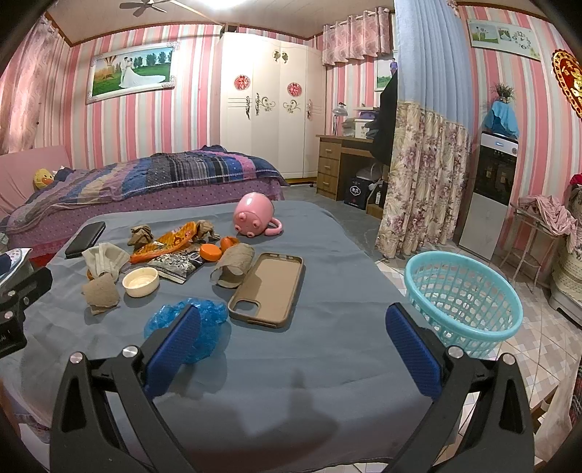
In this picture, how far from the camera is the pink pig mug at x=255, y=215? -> Looks like 42.2 centimetres.
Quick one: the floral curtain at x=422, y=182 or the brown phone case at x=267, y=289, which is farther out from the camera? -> It would be the floral curtain.
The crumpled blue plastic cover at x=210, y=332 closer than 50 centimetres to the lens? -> yes
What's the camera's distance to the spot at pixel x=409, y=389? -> Roughly 16.3 centimetres.
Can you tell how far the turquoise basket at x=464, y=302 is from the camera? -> Somewhere near 37.9 centimetres.
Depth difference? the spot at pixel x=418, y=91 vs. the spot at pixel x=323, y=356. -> Around 63.7 centimetres, I think.
